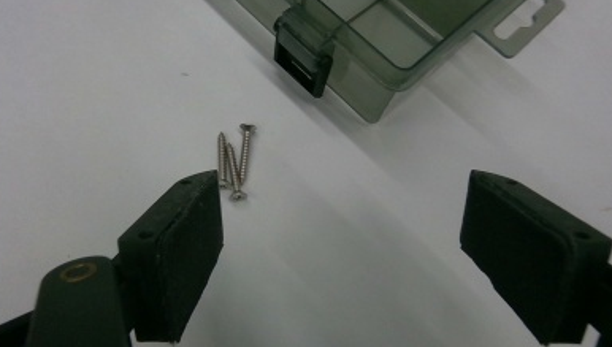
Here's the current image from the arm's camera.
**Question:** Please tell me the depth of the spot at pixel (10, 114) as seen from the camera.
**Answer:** 13.7 centimetres

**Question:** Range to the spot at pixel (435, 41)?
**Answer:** 16.5 centimetres

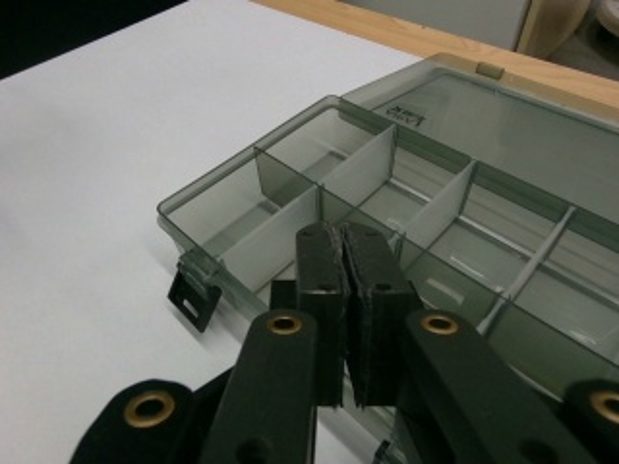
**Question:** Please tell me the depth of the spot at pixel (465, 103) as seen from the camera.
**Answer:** 30.2 centimetres

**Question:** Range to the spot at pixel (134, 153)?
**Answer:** 29.8 centimetres

